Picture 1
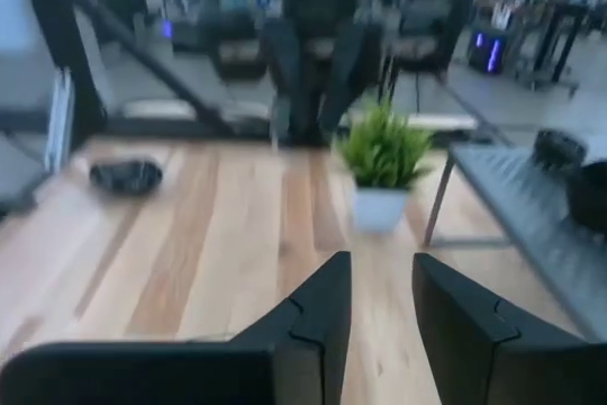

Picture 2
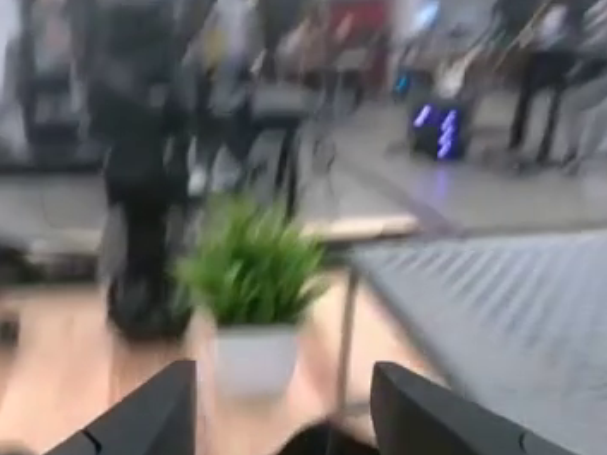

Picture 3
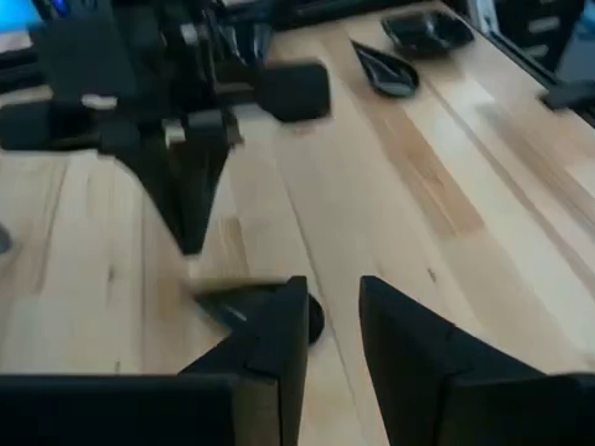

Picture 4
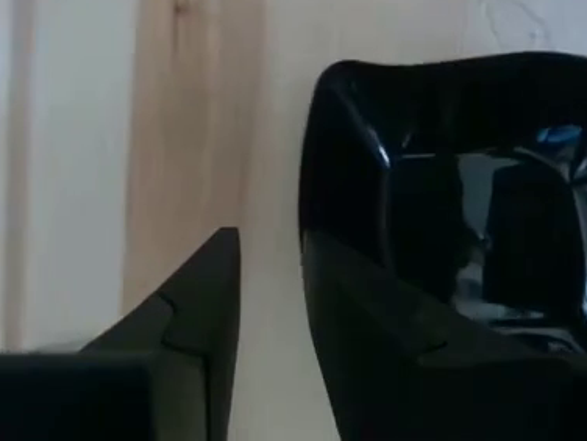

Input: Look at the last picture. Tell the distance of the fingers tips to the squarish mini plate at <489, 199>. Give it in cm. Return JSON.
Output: {"result_cm": 5.5}
